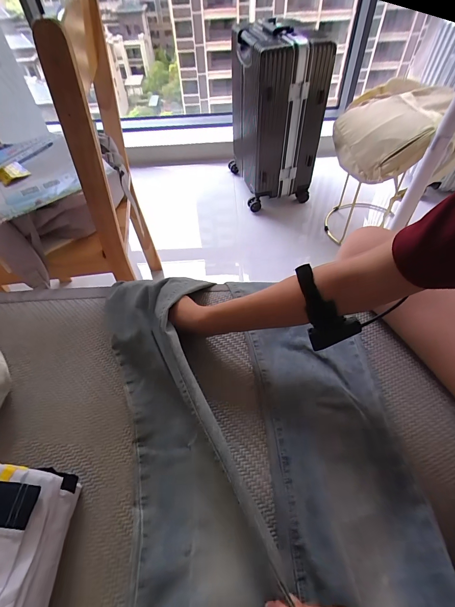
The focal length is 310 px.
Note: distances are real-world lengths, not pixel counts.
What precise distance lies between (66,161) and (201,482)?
2.452 ft

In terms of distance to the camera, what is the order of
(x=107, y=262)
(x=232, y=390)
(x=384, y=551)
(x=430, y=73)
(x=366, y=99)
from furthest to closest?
1. (x=430, y=73)
2. (x=366, y=99)
3. (x=107, y=262)
4. (x=232, y=390)
5. (x=384, y=551)

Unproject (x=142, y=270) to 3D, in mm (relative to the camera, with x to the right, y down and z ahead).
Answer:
(-761, -293, 2782)

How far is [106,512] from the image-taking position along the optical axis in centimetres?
38.2

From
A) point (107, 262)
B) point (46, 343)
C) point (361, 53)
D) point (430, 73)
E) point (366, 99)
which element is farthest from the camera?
point (361, 53)

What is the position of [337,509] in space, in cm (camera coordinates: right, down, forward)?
(13.2, 24.6, 37.2)

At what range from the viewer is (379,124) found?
1020mm

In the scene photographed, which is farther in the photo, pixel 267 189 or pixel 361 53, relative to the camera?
pixel 361 53

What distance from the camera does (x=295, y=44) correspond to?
111.4 cm

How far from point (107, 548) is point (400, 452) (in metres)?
0.37

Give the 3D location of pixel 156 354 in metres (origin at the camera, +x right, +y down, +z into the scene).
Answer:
(-0.105, 0.075, 0.462)

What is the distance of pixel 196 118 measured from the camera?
198.6 centimetres

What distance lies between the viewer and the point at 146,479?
1.294 feet

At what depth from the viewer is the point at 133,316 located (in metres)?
0.49

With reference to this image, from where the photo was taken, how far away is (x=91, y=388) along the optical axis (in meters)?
0.48

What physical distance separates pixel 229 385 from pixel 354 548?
9.40 inches

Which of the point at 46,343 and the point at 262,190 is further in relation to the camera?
the point at 262,190

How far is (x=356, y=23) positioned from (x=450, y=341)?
1848mm

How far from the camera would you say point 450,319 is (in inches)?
18.29

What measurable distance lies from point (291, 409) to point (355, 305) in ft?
0.56

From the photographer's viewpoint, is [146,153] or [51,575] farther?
[146,153]

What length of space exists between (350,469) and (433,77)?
5.730 ft

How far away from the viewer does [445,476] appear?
40.9 centimetres
